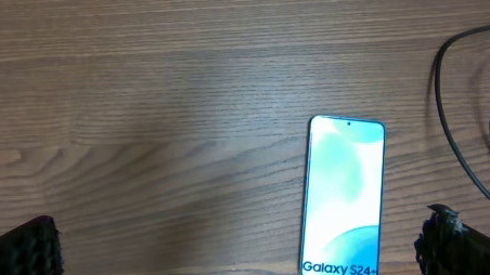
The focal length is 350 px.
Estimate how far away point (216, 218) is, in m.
0.342
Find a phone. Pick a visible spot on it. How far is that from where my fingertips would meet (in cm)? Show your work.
Where the fingertips would meet: pixel (226, 235), depth ≈ 9.5 cm
Phone: pixel (343, 198), depth ≈ 34.1 cm
Forward = object depth - fingertip depth = 34.1 - 9.5 = 24.6 cm
Right of the fingertips ≈ 11.1 cm
Down from the fingertips ≈ 5.1 cm
Distance = √(forward² + right² + down²) = √(24.6² + 11.1² + 5.1²) = 27.5 cm
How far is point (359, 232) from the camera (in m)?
0.338
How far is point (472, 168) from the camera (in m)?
0.359
